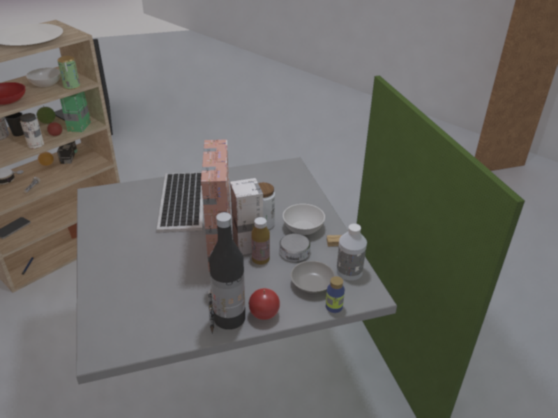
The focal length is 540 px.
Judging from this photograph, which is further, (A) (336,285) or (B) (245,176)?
(B) (245,176)

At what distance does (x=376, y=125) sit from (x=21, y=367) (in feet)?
5.336

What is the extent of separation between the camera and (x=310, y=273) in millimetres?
1406

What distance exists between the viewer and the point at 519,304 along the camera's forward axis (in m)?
2.390

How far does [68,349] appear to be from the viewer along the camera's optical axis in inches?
84.85

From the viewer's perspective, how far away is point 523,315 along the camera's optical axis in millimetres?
2333

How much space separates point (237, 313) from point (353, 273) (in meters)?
0.332

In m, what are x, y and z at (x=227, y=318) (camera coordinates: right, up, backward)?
(-0.118, -0.252, -1.233)

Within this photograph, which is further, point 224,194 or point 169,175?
point 169,175

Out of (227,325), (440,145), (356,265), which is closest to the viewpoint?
(227,325)

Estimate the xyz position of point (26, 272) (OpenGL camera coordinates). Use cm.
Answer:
(-117.1, -29.3, -249.6)

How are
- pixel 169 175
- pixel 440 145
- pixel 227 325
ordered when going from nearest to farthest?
pixel 227 325 < pixel 440 145 < pixel 169 175

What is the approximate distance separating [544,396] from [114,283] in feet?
5.342

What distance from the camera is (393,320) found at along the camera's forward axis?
1.986 metres

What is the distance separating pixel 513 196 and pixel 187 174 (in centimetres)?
99.7

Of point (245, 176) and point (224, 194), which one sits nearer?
point (224, 194)

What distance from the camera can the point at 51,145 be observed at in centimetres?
225.0

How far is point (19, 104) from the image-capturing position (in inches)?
82.72

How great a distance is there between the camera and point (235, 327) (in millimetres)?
1256

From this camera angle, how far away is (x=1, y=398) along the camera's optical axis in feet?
6.466

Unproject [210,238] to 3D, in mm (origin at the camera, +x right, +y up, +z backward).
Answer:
(-171, -74, -1349)

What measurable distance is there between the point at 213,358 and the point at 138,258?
0.824 metres

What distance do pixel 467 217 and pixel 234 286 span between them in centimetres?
66.1
